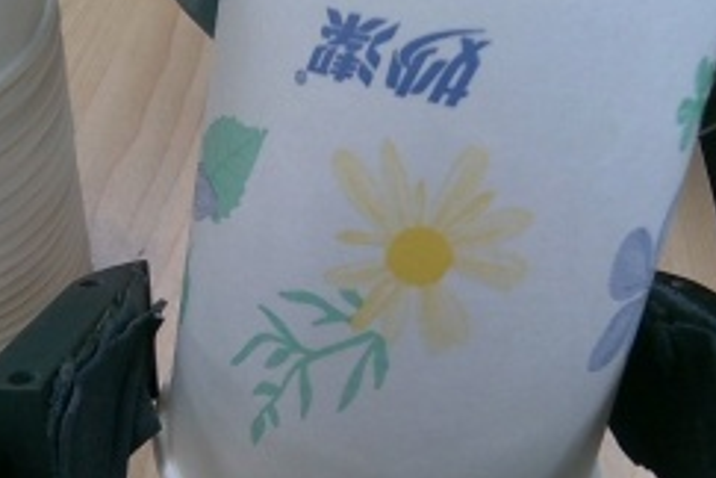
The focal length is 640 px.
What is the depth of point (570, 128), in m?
0.058
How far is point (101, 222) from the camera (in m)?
0.204
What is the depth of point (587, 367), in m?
0.069
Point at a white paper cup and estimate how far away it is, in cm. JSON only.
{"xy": [461, 84], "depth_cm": 5.6}
